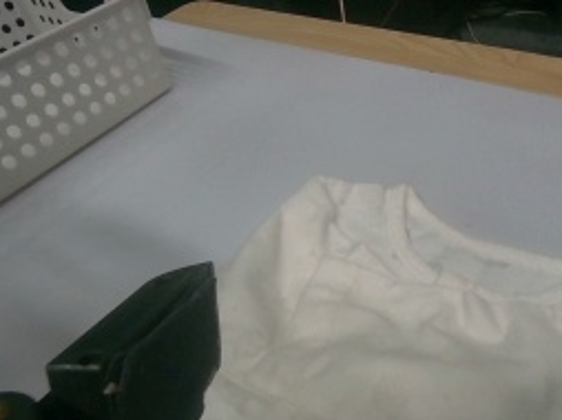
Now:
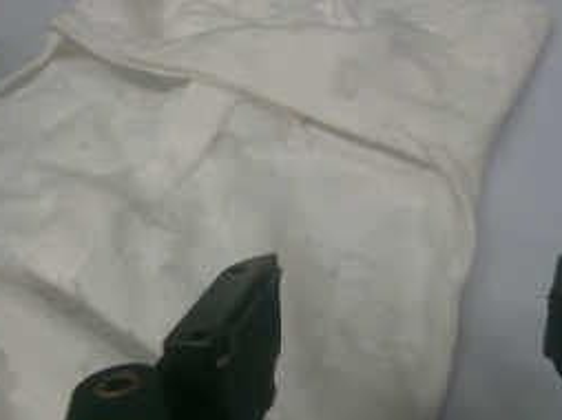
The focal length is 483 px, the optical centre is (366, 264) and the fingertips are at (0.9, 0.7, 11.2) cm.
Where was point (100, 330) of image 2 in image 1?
out of view
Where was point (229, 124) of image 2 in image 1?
out of view
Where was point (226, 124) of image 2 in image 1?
out of view
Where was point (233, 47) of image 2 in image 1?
[371, 391]
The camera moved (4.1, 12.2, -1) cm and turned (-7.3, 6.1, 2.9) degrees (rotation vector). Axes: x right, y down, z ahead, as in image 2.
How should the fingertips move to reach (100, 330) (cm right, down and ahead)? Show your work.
Same point in image 1: out of view, so can't triangulate
Depth by eye ≈ 16.0 cm
Right of the camera = (x - centre x) · depth / focal length = (100 - 366) · 16.0 / 483 = -8.8 cm
Down from the camera = (y - centre y) · depth / focal length = (330 - 264) · 16.0 / 483 = 2.2 cm
Offset = (right, down, depth) - fingertips = (-8.8, 2.2, 16.0) - (0.9, 0.7, 11.2) = (-9.7, 1.5, 4.8) cm
If I closed now, would that point be between the fingertips? no
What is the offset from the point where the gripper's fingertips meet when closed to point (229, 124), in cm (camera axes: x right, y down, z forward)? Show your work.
Same point in image 1: out of view, so can't triangulate
Depth by eye ≈ 20.3 cm
Right of the camera = (x - centre x) · depth / focal length = (229 - 366) · 20.3 / 483 = -5.8 cm
Down from the camera = (y - centre y) · depth / focal length = (124 - 264) · 20.3 / 483 = -5.9 cm
Offset = (right, down, depth) - fingertips = (-5.8, -5.9, 20.3) - (0.9, 0.7, 11.2) = (-6.7, -6.6, 9.1) cm
If I closed now, would that point be between the fingertips? no
